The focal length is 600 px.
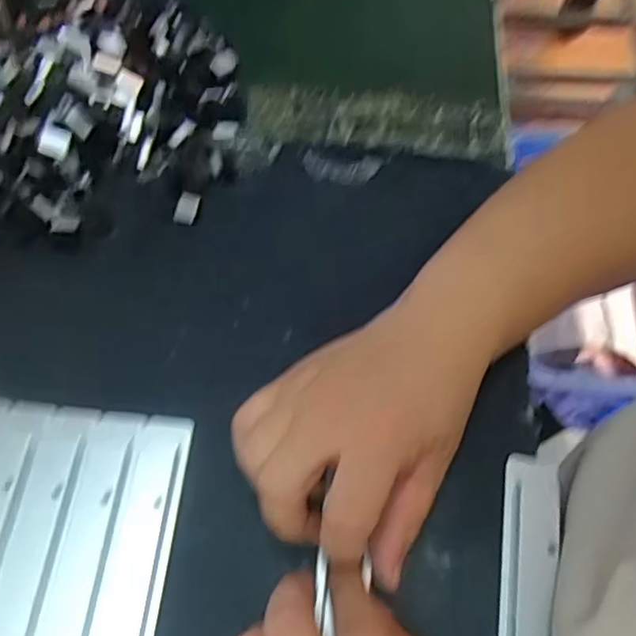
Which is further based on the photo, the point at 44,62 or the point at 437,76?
the point at 437,76

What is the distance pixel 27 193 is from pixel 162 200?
0.275 ft

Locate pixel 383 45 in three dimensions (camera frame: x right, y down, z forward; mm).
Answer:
(81, -348, 873)

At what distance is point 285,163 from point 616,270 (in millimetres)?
222

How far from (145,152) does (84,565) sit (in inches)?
10.51

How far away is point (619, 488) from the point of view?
11.56 inches

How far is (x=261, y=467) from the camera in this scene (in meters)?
0.266

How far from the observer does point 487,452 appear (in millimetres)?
319

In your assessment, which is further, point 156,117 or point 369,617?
point 156,117

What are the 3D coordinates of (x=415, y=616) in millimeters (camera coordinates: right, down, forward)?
(46, 144, 273)

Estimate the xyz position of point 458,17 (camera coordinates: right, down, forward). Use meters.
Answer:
(0.182, -0.389, 0.897)

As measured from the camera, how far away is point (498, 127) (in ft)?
1.554

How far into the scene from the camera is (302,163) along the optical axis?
44.1 centimetres

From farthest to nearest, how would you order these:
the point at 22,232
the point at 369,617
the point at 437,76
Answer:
the point at 437,76 > the point at 22,232 > the point at 369,617

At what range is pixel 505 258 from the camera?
30.6 centimetres

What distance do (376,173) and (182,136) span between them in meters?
0.135

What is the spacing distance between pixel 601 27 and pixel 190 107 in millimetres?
1569

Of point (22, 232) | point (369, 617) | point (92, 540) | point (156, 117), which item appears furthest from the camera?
point (156, 117)

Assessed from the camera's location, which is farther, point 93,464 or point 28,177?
point 28,177

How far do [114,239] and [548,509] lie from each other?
0.306m

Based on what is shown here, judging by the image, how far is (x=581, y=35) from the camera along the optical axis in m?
1.673

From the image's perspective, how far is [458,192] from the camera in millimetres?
445

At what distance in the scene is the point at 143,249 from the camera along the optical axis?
0.399m
